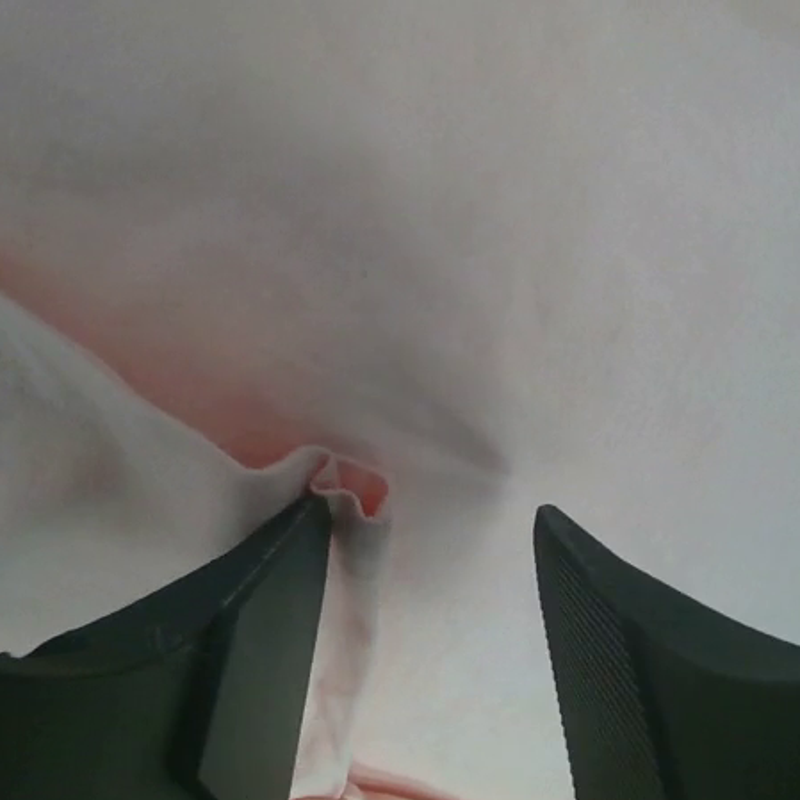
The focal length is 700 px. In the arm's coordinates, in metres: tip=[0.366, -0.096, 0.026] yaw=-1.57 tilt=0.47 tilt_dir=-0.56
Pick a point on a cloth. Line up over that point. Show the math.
Cloth: at (656, 268)
Where the gripper would land: (410, 486)
Offset right in the picture ≈ 0.053 m
Offset up in the picture ≈ 0.048 m
Picture right, in the arm's axes = (cos(yaw), sin(yaw)) = (cos(-1.57), sin(-1.57)) = (0.001, -1.000)
Picture up, in the arm's axes = (-sin(yaw), cos(yaw)) = (1.000, 0.001)
Move = offset right × picture right + offset up × picture up = 0.053 × (0.001, -1.000) + 0.048 × (1.000, 0.001) = (0.048, -0.053) m
Goal = tip + move = (0.366, -0.096) + (0.048, -0.053) = (0.414, -0.149) m
Length of the move = √(0.048² + (-0.053)²) = 0.072 m
Lined up already (within 0.02 m)? 0.072 ≥ 0.02, so no
